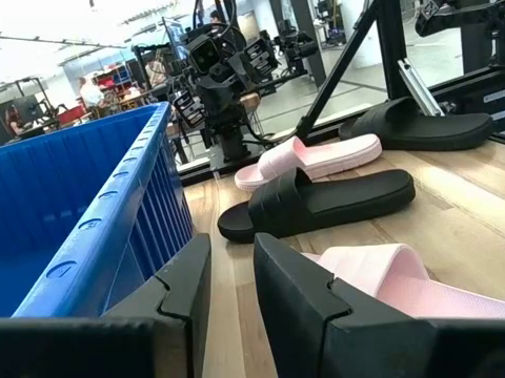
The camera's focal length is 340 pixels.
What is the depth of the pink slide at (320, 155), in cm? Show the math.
Physical span ≈ 24.3 cm
Opposite edges: (240, 169), (380, 145)
Span in the image = √((380 - 240)² + (169 - 145)²) = 142 px
Depth = focal length × physical span / span in the image = 340 × 24.3 / 142 = 58.2 cm
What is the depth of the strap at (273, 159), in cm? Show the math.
Physical span ≈ 7.2 cm
Opposite edges: (258, 165), (298, 152)
Span in the image = √((298 - 258)² + (165 - 152)²) = 42 px
Depth = focal length × physical span / span in the image = 340 × 7.2 / 42 = 58.3 cm
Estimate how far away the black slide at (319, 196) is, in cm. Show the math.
Physical span ≈ 25.5 cm
Opposite edges: (219, 218), (411, 177)
Span in the image = √((411 - 219)² + (218 - 177)²) = 196 px
Depth = focal length × physical span / span in the image = 340 × 25.5 / 196 = 44.2 cm
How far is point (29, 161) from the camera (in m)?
0.569
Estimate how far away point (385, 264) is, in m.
0.249
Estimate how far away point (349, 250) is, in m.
0.294
